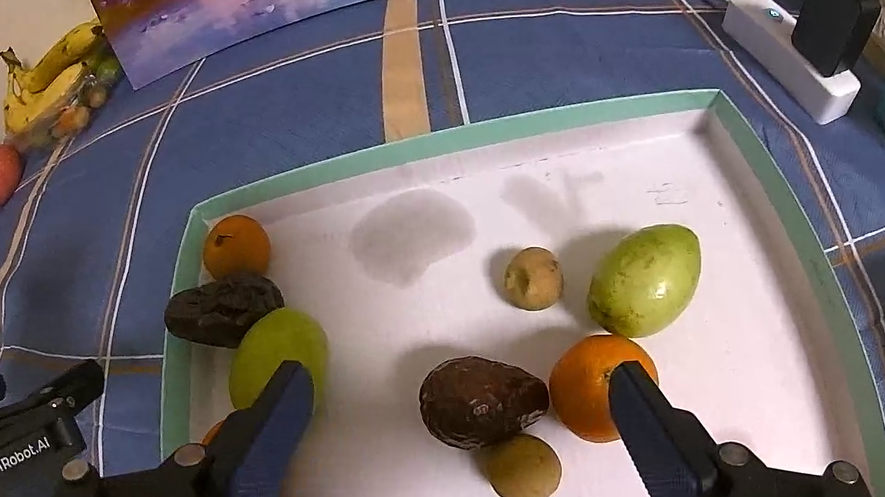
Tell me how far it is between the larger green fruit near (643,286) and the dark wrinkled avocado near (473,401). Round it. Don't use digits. Seven centimetres
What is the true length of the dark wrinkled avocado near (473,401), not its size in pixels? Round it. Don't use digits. Four centimetres
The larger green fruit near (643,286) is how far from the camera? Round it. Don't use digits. Fourteen centimetres
